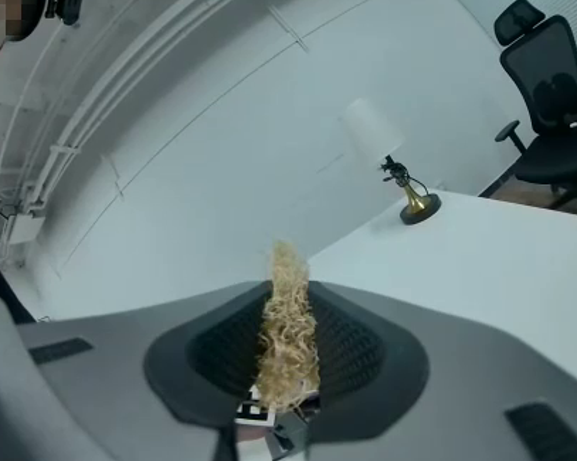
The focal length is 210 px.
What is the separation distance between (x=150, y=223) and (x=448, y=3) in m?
3.708

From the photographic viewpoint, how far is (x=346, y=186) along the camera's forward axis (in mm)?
1708

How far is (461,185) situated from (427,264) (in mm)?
1766

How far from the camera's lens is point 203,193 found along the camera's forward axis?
1.925 m

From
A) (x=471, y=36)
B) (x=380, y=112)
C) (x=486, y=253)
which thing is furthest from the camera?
(x=471, y=36)

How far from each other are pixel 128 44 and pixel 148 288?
284.9cm

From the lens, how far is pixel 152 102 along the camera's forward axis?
179.0 centimetres

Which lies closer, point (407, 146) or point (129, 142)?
point (407, 146)

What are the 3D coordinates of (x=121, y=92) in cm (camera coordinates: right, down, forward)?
(-163.9, -121.0, 146.1)

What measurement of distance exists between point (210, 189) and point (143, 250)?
1.157 m

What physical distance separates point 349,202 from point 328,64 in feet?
4.012

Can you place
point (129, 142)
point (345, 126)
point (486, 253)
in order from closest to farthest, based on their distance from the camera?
point (486, 253) < point (345, 126) < point (129, 142)

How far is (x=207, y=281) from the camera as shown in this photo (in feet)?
7.074

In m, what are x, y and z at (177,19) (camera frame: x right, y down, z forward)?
(-0.958, -1.663, 1.100)

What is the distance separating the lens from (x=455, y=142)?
145.5cm

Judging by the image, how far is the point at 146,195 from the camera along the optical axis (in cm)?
205.0

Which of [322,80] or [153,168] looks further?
[153,168]

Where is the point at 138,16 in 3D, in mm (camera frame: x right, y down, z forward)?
(-1735, -2214, 1311)

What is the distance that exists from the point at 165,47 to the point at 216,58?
50.1cm

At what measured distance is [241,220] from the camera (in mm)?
1927

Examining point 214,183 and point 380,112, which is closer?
point 380,112

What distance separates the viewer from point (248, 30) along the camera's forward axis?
4.801ft

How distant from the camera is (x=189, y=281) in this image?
220.0 cm
